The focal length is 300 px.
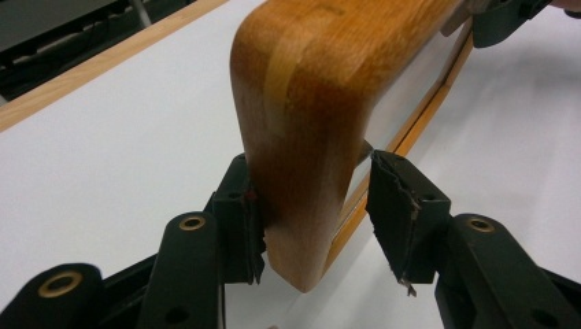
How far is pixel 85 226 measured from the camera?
0.190 meters

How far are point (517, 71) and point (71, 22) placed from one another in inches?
68.24

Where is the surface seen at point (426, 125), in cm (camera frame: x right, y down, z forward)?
(10.3, -2.9, 22.2)

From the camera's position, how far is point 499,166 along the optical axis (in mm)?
194

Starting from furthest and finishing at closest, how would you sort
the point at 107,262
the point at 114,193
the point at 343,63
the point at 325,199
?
the point at 114,193 → the point at 107,262 → the point at 325,199 → the point at 343,63

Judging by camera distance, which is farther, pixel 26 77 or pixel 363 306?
pixel 26 77

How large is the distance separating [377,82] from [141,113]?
0.255 m

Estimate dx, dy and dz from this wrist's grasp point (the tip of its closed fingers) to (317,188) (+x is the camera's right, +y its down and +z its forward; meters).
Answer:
(-0.004, -0.001, -0.045)

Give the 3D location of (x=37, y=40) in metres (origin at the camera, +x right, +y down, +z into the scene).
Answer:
(-1.103, -0.542, 1.292)

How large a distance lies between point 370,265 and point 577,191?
0.449 feet

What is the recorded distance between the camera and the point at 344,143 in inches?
2.26

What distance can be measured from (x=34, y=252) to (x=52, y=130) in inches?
4.80

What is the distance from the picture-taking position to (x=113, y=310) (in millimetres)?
60

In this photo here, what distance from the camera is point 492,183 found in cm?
18.7

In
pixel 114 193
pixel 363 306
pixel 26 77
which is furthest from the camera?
pixel 26 77

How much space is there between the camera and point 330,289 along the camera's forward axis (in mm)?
154

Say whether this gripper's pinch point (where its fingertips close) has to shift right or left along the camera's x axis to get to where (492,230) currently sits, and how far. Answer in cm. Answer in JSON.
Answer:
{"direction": "right", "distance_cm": 3.5}

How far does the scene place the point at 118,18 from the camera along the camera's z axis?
1.543m

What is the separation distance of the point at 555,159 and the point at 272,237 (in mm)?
208

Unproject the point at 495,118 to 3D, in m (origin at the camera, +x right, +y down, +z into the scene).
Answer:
(0.156, -0.034, 0.222)

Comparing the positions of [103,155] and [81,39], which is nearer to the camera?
[103,155]

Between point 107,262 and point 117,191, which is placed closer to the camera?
point 107,262

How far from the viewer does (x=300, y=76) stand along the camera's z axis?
0.052 m

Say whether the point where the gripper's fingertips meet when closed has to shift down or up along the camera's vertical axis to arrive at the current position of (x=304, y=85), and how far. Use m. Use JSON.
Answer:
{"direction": "up", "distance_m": 0.020}

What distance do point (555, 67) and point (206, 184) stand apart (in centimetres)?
30.9

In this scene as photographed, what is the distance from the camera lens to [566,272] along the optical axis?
15.0cm

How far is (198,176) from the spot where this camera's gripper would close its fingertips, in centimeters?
12.2
